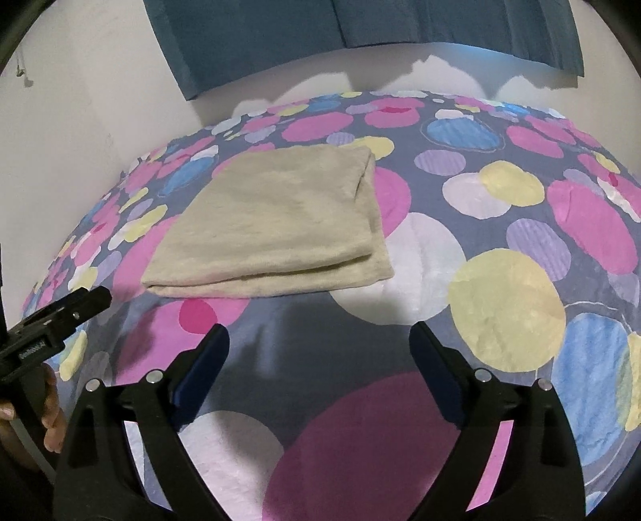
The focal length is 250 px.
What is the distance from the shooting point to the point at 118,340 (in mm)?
183

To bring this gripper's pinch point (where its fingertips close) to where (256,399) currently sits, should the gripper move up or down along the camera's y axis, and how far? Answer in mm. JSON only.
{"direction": "down", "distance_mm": 50}

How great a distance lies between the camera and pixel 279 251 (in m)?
0.17

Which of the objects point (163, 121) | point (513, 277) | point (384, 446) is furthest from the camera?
point (163, 121)

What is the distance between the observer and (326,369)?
139mm

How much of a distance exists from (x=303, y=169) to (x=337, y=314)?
0.608ft

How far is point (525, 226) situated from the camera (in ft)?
0.58

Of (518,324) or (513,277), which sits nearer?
(518,324)

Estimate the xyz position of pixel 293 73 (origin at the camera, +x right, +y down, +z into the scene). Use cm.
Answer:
(-8.3, -57.4, 60.6)

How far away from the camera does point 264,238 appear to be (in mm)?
189

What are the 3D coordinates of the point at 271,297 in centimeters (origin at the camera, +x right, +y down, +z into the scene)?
(-3.7, 3.1, 18.9)

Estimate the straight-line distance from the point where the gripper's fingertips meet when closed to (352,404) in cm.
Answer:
4.8

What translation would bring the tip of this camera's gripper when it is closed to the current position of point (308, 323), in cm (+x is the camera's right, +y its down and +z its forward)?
(-0.9, 0.8, 3.7)

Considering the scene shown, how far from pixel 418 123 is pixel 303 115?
28.6cm

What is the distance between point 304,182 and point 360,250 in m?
0.13

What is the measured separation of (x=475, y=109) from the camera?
40.3 cm

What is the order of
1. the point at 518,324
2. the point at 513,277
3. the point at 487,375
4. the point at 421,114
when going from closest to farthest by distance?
1. the point at 487,375
2. the point at 518,324
3. the point at 513,277
4. the point at 421,114

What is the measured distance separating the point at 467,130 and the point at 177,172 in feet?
2.08

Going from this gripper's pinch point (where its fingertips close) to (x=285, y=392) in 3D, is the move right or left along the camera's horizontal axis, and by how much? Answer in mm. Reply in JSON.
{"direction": "left", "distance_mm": 21}

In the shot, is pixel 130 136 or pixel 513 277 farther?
pixel 130 136

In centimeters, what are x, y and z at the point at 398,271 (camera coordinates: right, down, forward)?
(6.0, 1.0, 18.2)

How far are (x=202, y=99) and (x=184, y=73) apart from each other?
0.21m

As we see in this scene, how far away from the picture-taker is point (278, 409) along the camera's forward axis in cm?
12.4

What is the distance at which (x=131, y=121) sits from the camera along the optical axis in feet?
2.38

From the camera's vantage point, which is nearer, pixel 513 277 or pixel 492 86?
pixel 513 277

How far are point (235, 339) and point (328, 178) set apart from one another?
17.7 centimetres

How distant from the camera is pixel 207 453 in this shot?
10.4cm
